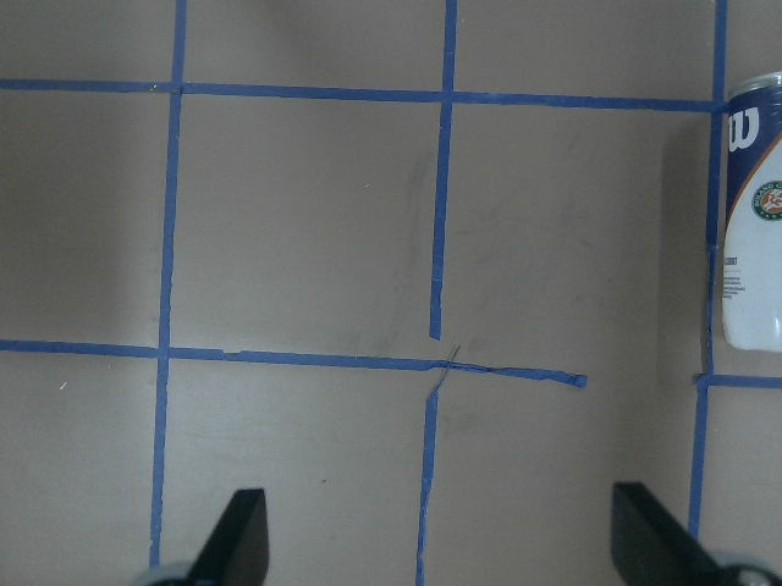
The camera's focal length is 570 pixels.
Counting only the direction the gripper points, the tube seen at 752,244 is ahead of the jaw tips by 11 in.
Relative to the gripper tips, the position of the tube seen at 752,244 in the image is higher.
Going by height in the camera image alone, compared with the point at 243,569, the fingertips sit higher.
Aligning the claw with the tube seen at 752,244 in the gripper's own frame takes 10 in right and 3 in up.
